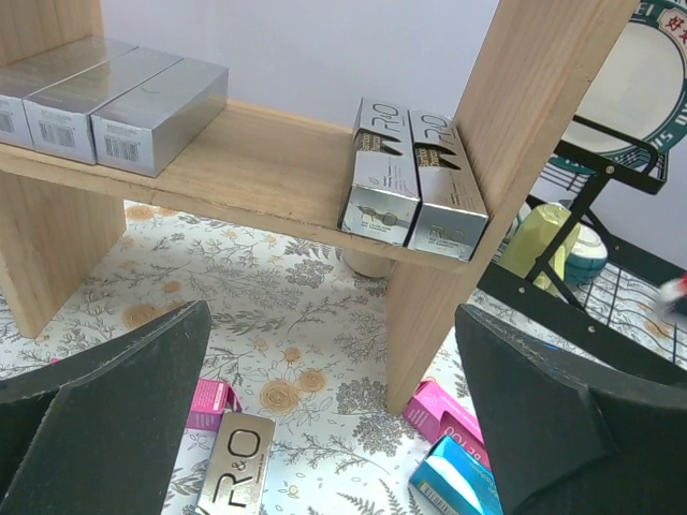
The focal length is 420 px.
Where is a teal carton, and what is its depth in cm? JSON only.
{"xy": [449, 477], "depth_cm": 35.6}
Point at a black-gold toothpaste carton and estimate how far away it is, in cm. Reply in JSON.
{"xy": [382, 195], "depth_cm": 28.1}
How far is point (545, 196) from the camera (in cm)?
92.2
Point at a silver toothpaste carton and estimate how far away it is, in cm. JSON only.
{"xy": [452, 219], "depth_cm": 28.3}
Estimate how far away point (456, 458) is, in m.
0.368
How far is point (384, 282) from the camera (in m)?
0.607
